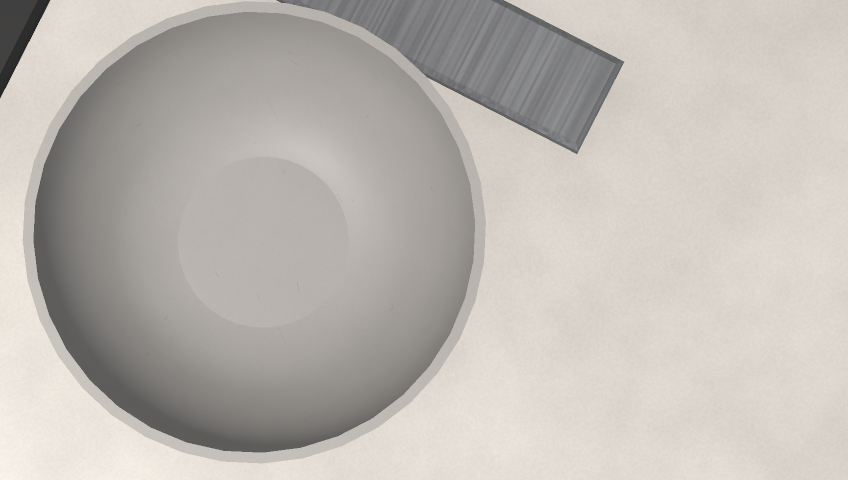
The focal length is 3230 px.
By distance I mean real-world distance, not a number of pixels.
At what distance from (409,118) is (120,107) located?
0.274ft

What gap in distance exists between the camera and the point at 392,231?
0.953m

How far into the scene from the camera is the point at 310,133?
95.7 centimetres

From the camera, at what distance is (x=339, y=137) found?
0.955 meters

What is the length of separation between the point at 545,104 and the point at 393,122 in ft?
0.151

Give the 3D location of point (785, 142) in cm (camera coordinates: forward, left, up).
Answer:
(96.3, -10.8, 2.9)

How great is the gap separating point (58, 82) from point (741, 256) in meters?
0.210

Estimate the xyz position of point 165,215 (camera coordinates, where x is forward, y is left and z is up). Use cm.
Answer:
(95.7, 7.6, 0.7)

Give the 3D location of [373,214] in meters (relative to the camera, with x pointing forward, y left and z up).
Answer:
(0.956, 0.015, 0.008)

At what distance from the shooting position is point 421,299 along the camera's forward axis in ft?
3.083

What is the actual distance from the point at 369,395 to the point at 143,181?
3.72 inches

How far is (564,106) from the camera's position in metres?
0.951

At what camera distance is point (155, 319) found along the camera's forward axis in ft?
3.120

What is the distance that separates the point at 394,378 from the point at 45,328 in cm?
10.1

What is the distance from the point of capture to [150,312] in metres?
0.951

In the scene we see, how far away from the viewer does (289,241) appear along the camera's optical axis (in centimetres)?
95.7

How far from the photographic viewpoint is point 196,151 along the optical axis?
37.69 inches

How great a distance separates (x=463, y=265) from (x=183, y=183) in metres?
0.093
